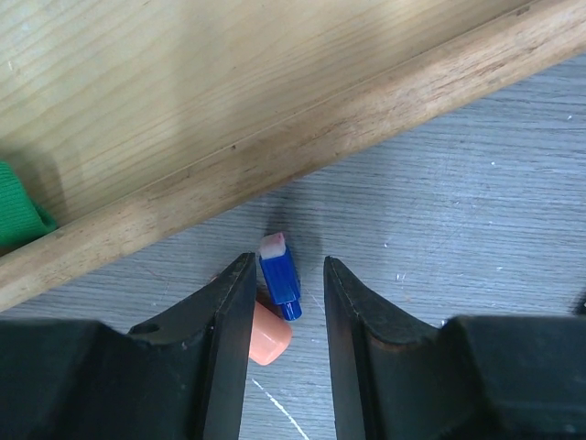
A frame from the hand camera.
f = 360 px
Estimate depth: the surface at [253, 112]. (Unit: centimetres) 14.2 cm
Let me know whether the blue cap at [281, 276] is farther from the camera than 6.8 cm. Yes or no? yes
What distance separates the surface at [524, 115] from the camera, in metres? 0.143 m
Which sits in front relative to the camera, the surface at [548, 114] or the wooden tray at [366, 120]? the wooden tray at [366, 120]
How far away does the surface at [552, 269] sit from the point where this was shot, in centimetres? 16.3 cm
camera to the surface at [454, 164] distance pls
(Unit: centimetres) 15.0 cm
